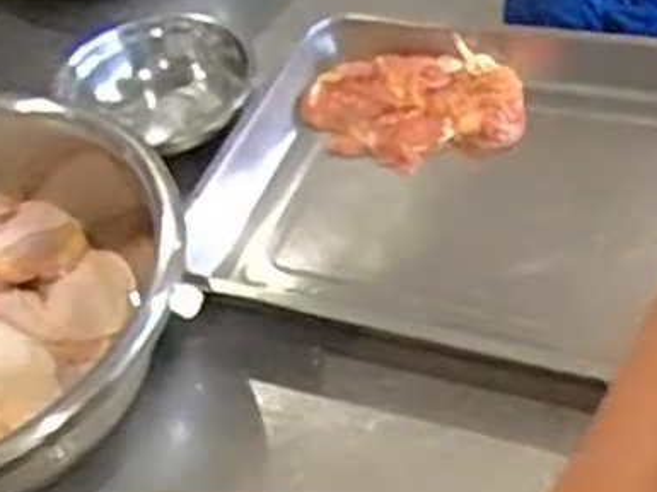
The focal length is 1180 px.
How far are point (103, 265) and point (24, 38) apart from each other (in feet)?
1.398

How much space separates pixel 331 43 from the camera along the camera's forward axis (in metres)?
1.074

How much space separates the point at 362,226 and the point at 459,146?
11.0 centimetres

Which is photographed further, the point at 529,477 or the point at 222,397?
the point at 222,397

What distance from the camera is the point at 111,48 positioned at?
3.625ft

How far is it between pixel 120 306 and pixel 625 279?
38.4 centimetres

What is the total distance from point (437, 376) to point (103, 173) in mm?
358

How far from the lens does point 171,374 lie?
2.888 feet

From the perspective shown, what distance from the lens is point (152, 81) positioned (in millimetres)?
1121

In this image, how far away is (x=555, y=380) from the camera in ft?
2.674

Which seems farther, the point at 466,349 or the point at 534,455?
the point at 466,349

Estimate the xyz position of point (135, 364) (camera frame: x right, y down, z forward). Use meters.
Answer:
(-0.124, 0.076, 0.779)

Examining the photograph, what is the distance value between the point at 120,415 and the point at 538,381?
29.4cm

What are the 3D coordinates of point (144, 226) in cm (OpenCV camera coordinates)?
(-15.6, -1.7, 102.2)

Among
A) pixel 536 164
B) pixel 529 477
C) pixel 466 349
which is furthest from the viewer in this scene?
pixel 536 164

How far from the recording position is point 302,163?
1.028 meters

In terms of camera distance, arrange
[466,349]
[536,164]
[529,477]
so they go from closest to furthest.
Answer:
[529,477]
[466,349]
[536,164]

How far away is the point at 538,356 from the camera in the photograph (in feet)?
2.752

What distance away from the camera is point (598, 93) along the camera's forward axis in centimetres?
97.0

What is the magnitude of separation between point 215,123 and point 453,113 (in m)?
0.212

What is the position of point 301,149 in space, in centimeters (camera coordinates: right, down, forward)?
(-2.3, -8.5, 103.8)

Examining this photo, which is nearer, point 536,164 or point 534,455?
point 534,455

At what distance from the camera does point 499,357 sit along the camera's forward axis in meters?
0.848
